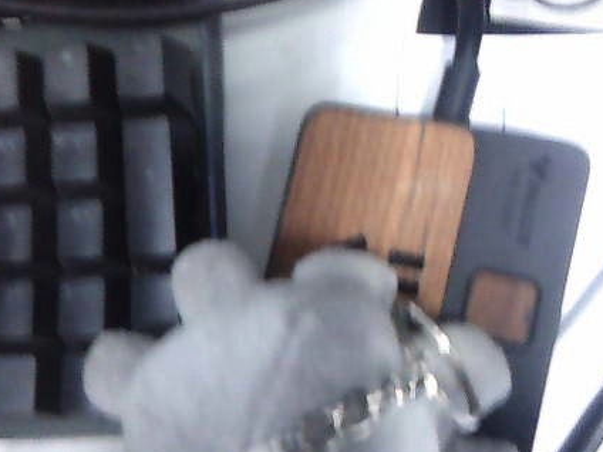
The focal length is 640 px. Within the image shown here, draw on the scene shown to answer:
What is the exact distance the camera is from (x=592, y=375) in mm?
174

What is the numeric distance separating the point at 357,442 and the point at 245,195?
0.363ft

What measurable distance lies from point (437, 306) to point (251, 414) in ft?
0.22

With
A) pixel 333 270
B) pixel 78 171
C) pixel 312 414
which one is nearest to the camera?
pixel 312 414

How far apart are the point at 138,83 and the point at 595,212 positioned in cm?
12.6

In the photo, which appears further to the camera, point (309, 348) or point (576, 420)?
point (576, 420)

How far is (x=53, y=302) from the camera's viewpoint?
164 millimetres

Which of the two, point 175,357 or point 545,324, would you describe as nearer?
point 175,357

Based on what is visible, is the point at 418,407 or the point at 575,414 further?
the point at 575,414

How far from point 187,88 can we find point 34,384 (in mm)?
84

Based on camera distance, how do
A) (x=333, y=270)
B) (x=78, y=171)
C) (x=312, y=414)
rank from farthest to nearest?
(x=78, y=171) → (x=333, y=270) → (x=312, y=414)

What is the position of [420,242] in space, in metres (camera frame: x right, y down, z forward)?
(0.028, 0.004, 0.155)

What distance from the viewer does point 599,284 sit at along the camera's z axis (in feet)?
0.58

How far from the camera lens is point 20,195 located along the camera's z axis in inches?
6.47

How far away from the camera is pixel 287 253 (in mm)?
162

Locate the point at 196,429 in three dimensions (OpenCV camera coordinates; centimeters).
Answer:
(-1.7, 3.3, 10.2)

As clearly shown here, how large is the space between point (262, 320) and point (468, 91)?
0.10 m

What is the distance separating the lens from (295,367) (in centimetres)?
10.3

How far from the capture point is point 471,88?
17.2 centimetres

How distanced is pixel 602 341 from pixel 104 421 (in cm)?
13.3

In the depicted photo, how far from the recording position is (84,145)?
161 mm

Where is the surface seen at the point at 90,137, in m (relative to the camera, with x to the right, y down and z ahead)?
(-0.052, -0.022, 0.160)

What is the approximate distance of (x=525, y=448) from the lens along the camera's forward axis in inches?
5.65
